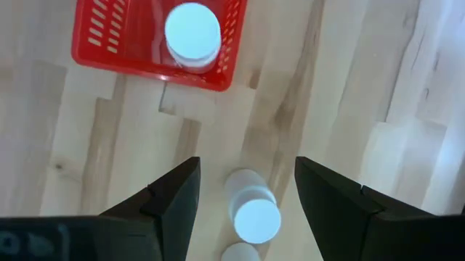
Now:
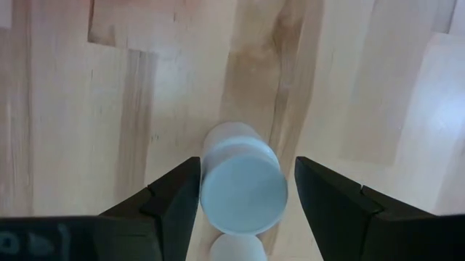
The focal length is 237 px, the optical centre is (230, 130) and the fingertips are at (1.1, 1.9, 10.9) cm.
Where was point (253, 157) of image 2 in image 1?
[258, 196]
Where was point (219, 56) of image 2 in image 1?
[239, 127]
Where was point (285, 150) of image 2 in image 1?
[278, 192]
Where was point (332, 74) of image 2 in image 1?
[312, 143]
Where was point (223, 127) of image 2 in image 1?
[240, 173]
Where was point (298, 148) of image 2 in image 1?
[287, 192]
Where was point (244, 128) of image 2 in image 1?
[254, 176]
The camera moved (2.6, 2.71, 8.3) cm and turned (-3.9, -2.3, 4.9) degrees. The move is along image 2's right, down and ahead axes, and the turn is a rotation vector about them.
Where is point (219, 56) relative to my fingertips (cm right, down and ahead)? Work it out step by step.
In image 1: (239, 127)
Lens distortion: small
Without the rotation = (239, 127) rotated by (3.9, 2.3, -4.9) degrees = (248, 110)
Disparity in y = 110 - 56 = 54 px
Pixels from centre = 110 - 130 = -20 px
Depth = (focal length · move down - pixels from centre · move ahead) / disparity = (237 · 2.71 - (-20) · 8.3) / 54 = (642.27 - (-166)) / 54 = 808.27 / 54 = 15.0 cm
Right of the camera = (x - centre x) · depth / focal length = (219 - 230) · 15.0 / 237 = -0.7 cm
Down from the camera = (y - centre y) · depth / focal length = (56 - 130) · 15.0 / 237 = -4.7 cm
From the fingertips = (right, down, depth) - fingertips = (-0.7, -4.7, 15.0) - (1.1, 1.9, 10.9) = (-1.8, -6.6, 4.1) cm
Between the fingers? no
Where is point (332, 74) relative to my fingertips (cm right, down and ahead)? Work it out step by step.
In image 1: (312, 143)
Lens distortion: small
Without the rotation = (312, 143) rotated by (3.9, 2.3, -4.9) degrees = (323, 119)
Disparity in y = 119 - 74 = 45 px
Pixels from centre = 119 - 130 = -11 px
Depth = (focal length · move down - pixels from centre · move ahead) / disparity = (237 · 2.71 - (-11) · 8.3) / 45 = (642.27 - (-91.3)) / 45 = 733.57 / 45 = 16.3 cm
Right of the camera = (x - centre x) · depth / focal length = (332 - 230) · 16.3 / 237 = 7.0 cm
Down from the camera = (y - centre y) · depth / focal length = (74 - 130) · 16.3 / 237 = -3.9 cm
From the fingertips = (right, down, depth) - fingertips = (7.0, -3.9, 16.3) - (1.1, 1.9, 10.9) = (5.9, -5.8, 5.4) cm
Between the fingers? no
